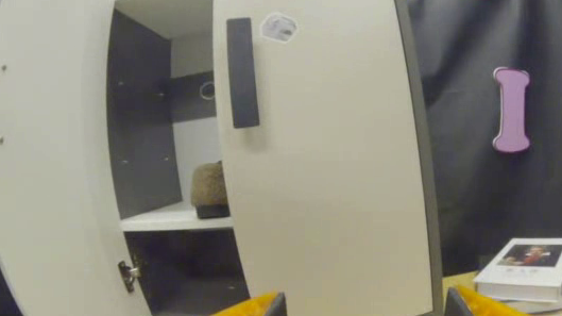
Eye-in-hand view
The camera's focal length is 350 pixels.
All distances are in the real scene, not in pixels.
> What is the direct line distance between point (152, 60) and point (173, 145)?
~0.227 m.
> camera to point (152, 60) longer than camera to point (534, 262)? Write 1 for yes and 0 for no.
1
> What is the Euclidean distance between point (380, 60) and point (556, 26)?
~0.880 m.
> How far do you reckon point (454, 254) is from point (531, 180)?
~0.360 m.
> depth of point (531, 180)
~0.822 m.
